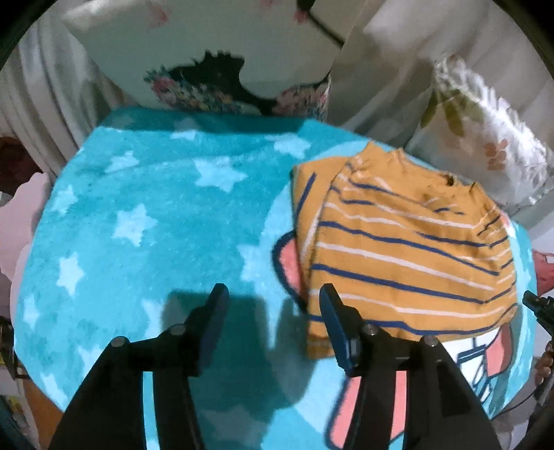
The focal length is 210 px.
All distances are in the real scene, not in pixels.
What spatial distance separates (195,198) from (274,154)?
0.369 ft

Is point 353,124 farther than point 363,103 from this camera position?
Yes

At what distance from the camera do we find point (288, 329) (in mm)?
176

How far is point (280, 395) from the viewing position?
0.487 ft

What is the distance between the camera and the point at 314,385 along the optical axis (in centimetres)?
15.4

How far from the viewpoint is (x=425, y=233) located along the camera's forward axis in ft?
0.629

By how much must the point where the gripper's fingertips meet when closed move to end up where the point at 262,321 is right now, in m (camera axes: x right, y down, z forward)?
(-0.010, 0.044, 0.046)

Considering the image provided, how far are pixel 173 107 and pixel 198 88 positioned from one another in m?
0.079

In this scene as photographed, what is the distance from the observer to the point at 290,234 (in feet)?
0.704

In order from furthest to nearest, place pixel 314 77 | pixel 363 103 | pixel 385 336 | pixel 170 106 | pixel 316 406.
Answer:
1. pixel 363 103
2. pixel 170 106
3. pixel 314 77
4. pixel 316 406
5. pixel 385 336

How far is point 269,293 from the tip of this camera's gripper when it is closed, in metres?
0.061

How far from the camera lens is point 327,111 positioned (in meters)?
0.312

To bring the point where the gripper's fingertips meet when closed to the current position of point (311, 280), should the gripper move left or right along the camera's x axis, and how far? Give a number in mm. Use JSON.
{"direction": "right", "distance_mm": 30}

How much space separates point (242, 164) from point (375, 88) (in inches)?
9.84

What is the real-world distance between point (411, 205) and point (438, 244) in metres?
0.055

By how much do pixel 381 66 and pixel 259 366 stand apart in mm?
406

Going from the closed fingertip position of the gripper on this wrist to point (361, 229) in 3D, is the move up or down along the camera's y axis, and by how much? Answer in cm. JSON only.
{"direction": "up", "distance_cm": 3.7}

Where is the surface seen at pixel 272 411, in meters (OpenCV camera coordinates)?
(-0.002, 0.161, 0.141)

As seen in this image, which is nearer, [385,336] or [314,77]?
[385,336]

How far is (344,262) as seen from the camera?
0.170 meters

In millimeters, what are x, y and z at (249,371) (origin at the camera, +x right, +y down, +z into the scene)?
(-22, 122, 156)

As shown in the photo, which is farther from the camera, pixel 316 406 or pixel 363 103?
pixel 363 103

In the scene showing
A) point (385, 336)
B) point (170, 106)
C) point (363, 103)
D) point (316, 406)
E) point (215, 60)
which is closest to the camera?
point (385, 336)

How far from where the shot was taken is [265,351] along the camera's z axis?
16.6 centimetres

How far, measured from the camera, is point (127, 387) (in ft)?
0.144

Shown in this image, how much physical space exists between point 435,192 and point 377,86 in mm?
188

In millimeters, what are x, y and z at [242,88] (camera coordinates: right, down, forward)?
(-38, -173, 212)
